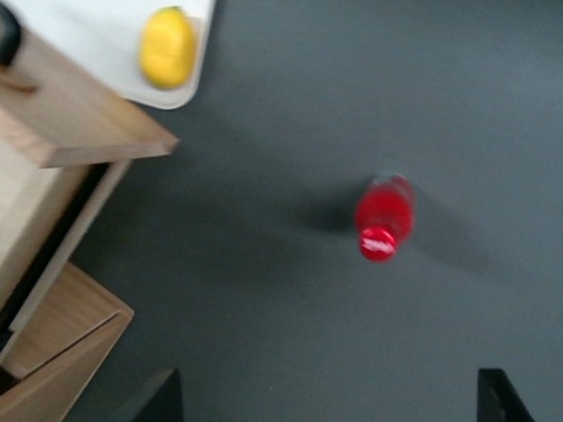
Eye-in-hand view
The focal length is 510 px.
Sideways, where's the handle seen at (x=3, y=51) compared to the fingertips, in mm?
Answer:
Best guess: 201 mm left.
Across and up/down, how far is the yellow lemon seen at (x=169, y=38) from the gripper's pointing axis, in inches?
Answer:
The sideways and vertical offset from the gripper's axis to the yellow lemon seen at (x=169, y=38) is 7.1 in left and 6.9 in up.
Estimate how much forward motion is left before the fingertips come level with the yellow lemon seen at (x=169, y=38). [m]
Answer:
Still 0.372 m.
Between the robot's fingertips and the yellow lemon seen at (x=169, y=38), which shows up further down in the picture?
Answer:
The robot's fingertips are further down in the picture.
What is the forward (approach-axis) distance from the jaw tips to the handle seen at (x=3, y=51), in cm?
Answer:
Roughly 15.7 cm.
